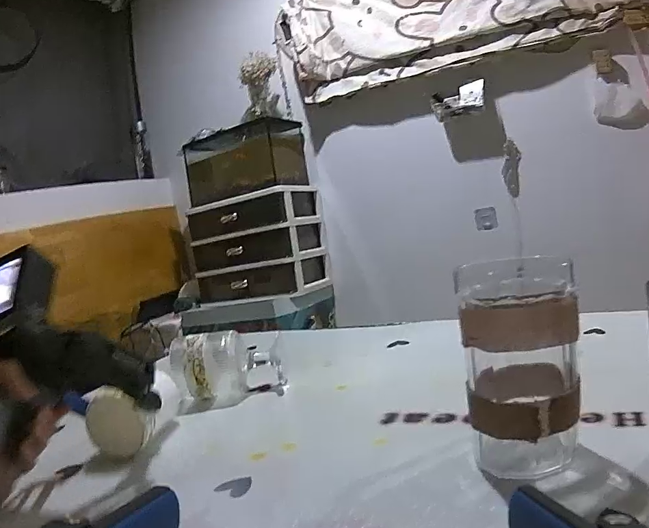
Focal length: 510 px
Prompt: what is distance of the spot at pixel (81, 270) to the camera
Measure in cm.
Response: In camera coordinates, the spot at pixel (81, 270) has a depth of 128.9 cm.

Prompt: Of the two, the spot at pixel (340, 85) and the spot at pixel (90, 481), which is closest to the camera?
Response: Of the spot at pixel (90, 481) and the spot at pixel (340, 85), the one nearer the lens is the spot at pixel (90, 481).

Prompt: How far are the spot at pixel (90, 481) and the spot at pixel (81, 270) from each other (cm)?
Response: The 3D distance between the spot at pixel (90, 481) and the spot at pixel (81, 270) comes to 105.7 cm.

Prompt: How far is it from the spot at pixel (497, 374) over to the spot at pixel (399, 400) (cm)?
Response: Measured in 3D, the distance from the spot at pixel (497, 374) to the spot at pixel (399, 400) is 18.3 cm.

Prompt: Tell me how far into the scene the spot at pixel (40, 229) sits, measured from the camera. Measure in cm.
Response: The spot at pixel (40, 229) sits 119.1 cm from the camera.

